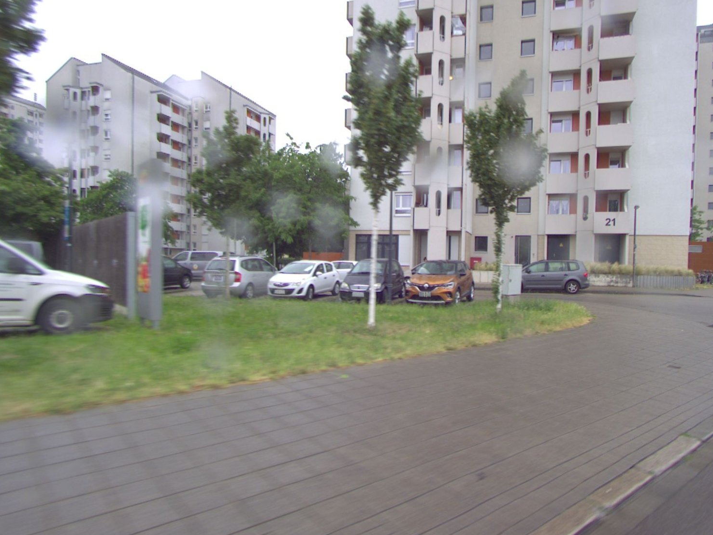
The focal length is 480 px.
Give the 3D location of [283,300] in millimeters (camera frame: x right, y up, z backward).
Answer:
(-2525, -1114, -16894)

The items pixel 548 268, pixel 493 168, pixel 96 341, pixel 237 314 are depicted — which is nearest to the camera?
pixel 96 341

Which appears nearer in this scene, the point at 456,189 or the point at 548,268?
the point at 548,268

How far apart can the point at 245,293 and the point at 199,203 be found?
422 centimetres

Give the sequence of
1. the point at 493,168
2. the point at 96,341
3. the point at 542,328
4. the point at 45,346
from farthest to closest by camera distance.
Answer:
1. the point at 493,168
2. the point at 542,328
3. the point at 96,341
4. the point at 45,346

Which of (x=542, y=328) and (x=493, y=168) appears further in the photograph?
(x=493, y=168)

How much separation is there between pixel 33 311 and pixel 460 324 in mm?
7640

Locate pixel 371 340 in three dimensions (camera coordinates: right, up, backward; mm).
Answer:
(241, -1121, -7628)

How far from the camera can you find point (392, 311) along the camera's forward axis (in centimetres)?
1309

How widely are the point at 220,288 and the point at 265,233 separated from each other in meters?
15.9

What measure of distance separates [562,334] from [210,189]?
11.1 m

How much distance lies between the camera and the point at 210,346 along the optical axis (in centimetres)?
706

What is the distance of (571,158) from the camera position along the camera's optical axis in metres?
31.9

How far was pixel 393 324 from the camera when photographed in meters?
10.0

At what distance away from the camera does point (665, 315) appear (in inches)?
510

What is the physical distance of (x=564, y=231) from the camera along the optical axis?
31391 millimetres

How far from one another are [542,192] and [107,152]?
5936 cm

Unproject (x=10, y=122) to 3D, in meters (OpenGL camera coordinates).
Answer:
(-3.91, 1.58, -5.55)

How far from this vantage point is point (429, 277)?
1586 cm

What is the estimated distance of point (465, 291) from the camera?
16772 millimetres

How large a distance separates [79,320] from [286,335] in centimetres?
342

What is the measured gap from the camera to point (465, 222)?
98.3ft
